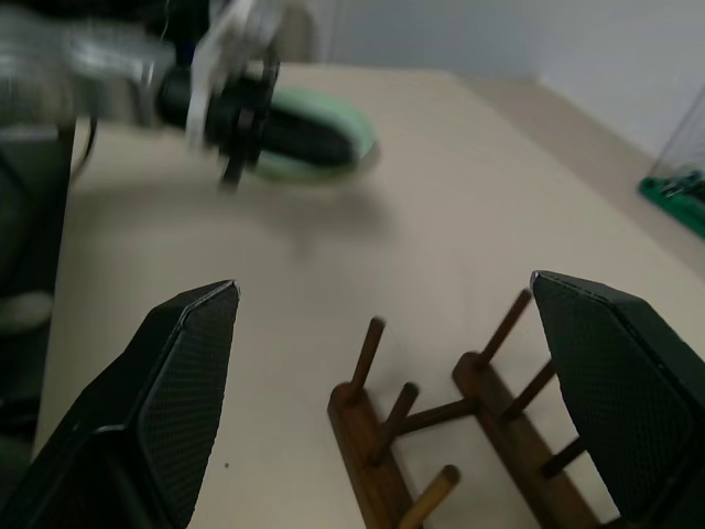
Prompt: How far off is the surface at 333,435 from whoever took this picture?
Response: The camera is 27.7 centimeters from the surface at 333,435.

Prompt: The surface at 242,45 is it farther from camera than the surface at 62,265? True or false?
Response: false

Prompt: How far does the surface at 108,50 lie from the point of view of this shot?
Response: Estimated at 30.4 centimeters.

